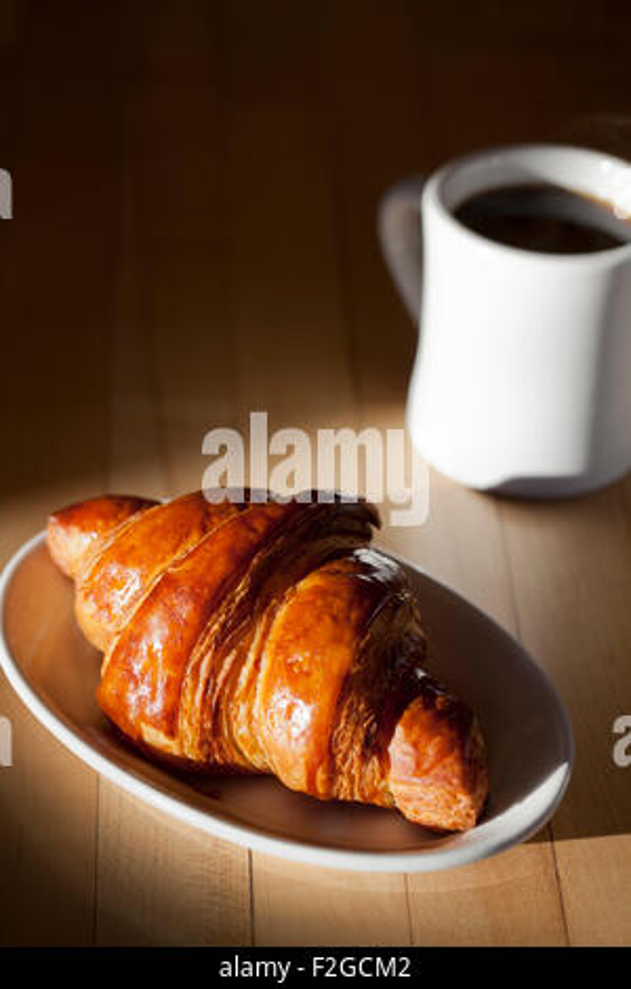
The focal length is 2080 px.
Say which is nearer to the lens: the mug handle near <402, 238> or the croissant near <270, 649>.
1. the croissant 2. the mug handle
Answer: 1
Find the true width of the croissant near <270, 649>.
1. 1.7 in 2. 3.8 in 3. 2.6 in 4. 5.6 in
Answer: 2
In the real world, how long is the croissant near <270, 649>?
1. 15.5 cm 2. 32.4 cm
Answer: 1
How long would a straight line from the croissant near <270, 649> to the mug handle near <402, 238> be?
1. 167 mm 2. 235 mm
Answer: 2
